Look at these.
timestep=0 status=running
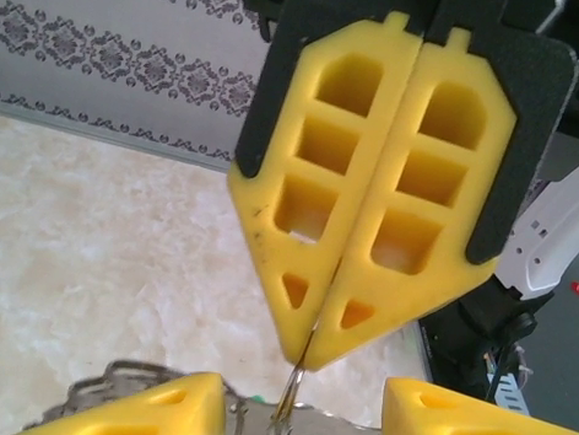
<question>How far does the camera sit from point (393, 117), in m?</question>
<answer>0.084</answer>
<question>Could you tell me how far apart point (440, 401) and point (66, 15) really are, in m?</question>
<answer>0.687</answer>
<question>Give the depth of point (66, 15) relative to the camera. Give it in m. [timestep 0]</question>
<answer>0.621</answer>
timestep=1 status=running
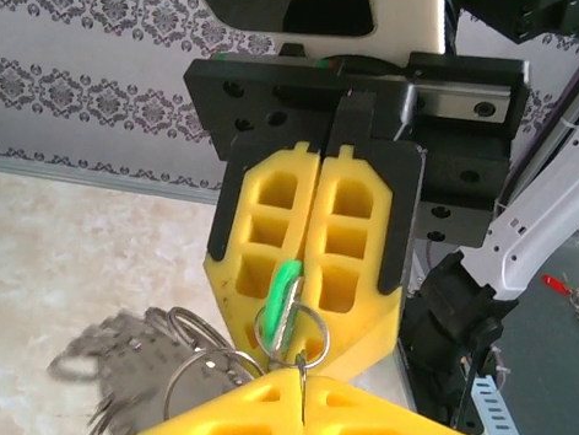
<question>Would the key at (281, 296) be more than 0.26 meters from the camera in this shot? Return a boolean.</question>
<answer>false</answer>
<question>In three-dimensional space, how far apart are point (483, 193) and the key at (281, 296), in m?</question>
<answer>0.084</answer>
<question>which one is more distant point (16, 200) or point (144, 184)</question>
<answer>point (144, 184)</answer>
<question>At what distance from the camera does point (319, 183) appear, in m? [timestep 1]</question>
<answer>0.127</answer>
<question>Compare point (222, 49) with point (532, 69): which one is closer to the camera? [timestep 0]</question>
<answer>point (532, 69)</answer>
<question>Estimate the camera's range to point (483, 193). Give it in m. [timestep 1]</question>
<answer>0.157</answer>
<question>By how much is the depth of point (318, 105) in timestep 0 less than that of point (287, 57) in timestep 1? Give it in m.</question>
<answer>0.063</answer>
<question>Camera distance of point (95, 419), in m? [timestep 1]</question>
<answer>0.414</answer>
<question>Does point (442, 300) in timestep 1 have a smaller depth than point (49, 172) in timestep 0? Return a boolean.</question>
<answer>true</answer>
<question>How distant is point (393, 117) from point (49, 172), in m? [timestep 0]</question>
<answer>0.571</answer>
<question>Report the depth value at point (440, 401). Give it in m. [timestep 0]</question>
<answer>0.079</answer>
